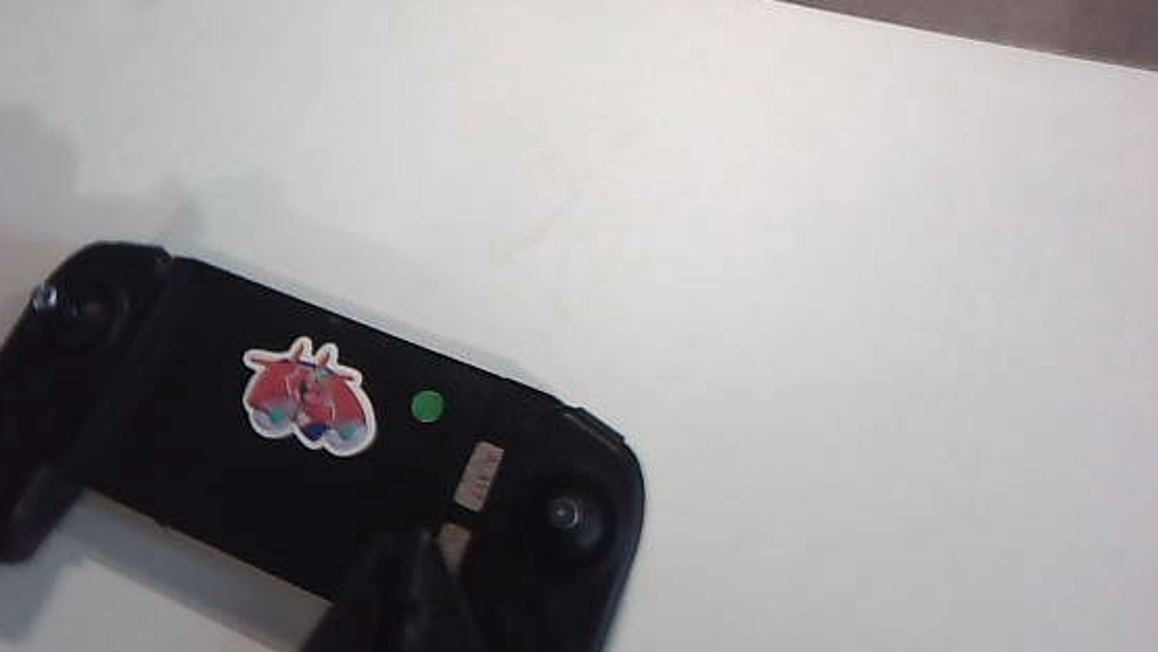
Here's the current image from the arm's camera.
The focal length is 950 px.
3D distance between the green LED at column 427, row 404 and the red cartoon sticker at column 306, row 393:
4 cm
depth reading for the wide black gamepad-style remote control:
30 cm
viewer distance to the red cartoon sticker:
30 cm
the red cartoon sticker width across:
4 cm
